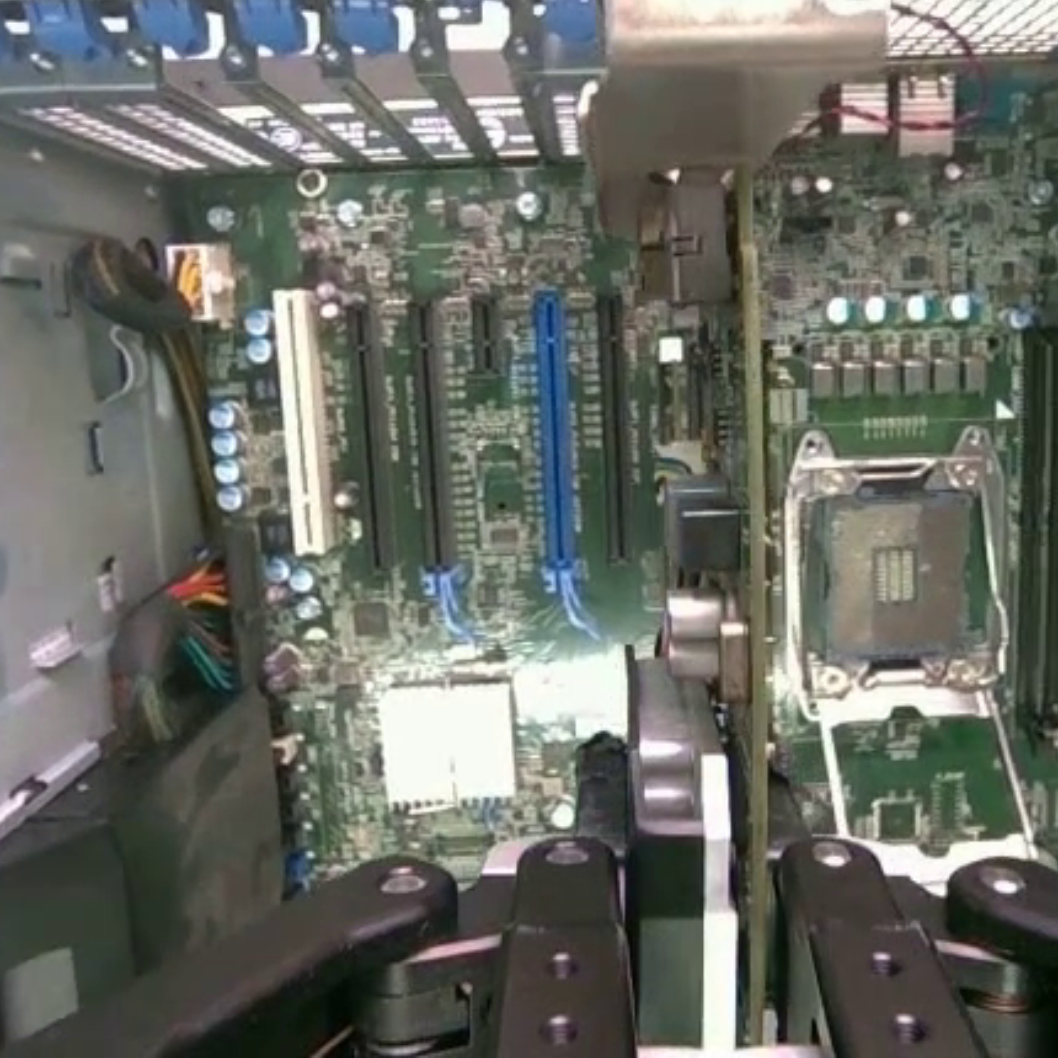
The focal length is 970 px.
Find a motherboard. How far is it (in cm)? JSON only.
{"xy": [463, 412], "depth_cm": 32.5}
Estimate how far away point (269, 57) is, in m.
0.21
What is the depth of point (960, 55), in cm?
27.8
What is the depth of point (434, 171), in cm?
31.6
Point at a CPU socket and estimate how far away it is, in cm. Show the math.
Pixel: (894, 542)
Edge pixels: (894, 458), (894, 697)
Apparent span = 697 - 458 = 239 px
Physical span: about 8.3 cm
Depth = focal length * physical span / apparent span = 970 * 8.3 / 239 = 33.7 cm
